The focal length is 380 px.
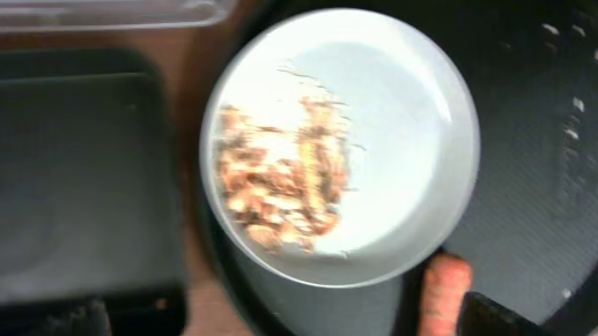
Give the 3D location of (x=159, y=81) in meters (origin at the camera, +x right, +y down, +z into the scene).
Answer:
(-0.094, -0.058, 0.250)

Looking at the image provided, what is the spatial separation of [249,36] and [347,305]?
0.680 feet

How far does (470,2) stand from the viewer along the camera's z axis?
0.897 feet

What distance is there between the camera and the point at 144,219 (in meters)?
0.257

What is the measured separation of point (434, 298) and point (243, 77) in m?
0.206

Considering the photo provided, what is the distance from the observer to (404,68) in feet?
0.880

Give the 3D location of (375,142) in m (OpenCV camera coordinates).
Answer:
(0.054, -0.018, 0.273)

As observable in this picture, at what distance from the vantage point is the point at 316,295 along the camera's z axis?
0.922 feet

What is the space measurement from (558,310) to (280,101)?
0.286 m

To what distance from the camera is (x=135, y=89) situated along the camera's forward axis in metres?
0.248

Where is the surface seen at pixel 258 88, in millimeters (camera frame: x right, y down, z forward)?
(-27, -53, 252)

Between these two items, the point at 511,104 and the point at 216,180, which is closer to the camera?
the point at 216,180

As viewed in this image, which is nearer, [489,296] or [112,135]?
[112,135]

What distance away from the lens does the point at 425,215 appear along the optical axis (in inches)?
11.04

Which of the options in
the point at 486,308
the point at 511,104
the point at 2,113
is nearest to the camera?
the point at 486,308

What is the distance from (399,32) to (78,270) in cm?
27.4

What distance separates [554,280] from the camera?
0.309 metres

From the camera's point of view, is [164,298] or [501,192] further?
[501,192]

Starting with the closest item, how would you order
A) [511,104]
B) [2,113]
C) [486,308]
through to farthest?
1. [486,308]
2. [2,113]
3. [511,104]

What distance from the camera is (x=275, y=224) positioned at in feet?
0.846

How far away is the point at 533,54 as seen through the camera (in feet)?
0.933

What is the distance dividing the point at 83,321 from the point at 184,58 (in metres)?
0.204

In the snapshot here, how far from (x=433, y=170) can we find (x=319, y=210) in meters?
0.091
